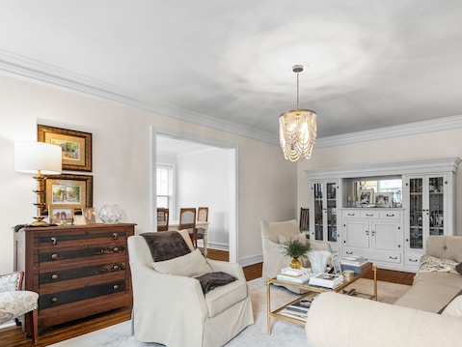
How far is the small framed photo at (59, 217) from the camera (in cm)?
313.1
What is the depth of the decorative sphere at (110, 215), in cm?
334.0
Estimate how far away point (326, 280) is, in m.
2.506
